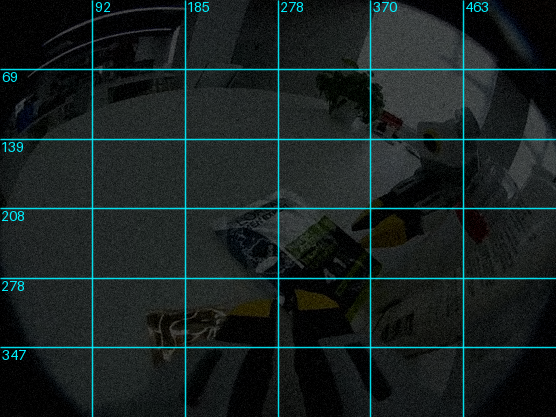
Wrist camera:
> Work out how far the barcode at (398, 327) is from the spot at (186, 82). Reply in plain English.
Straight-line distance, the barcode at (398, 327) to the spot at (186, 82): 2.785 m.
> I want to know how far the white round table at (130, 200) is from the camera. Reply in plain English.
In camera coordinates, the white round table at (130, 200) has a depth of 0.158 m.
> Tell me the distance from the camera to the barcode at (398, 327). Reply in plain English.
In this image, the depth of the barcode at (398, 327) is roughly 0.075 m.
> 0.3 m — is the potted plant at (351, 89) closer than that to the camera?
no
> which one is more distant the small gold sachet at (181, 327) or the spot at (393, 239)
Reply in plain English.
Of the small gold sachet at (181, 327) and the spot at (393, 239), the one sitting further away is the spot at (393, 239).
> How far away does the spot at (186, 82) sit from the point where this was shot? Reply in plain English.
From the lens, the spot at (186, 82) is about 1.783 m away.
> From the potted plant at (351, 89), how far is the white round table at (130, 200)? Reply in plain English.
Measured point to point, the potted plant at (351, 89) and the white round table at (130, 200) are 0.864 m apart.
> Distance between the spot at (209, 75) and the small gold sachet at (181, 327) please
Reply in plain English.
The actual distance between the spot at (209, 75) and the small gold sachet at (181, 327) is close to 1.105 m.
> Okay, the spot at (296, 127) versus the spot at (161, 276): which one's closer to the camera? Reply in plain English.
Depth-wise, of the spot at (296, 127) and the spot at (161, 276), the nearer is the spot at (161, 276).
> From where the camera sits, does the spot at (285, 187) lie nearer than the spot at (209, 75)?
yes
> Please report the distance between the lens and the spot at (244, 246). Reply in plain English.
The spot at (244, 246) lies at roughly 0.164 m from the camera.
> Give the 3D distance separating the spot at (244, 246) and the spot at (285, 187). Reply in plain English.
The direct distance between the spot at (244, 246) and the spot at (285, 187) works out to 0.114 m.
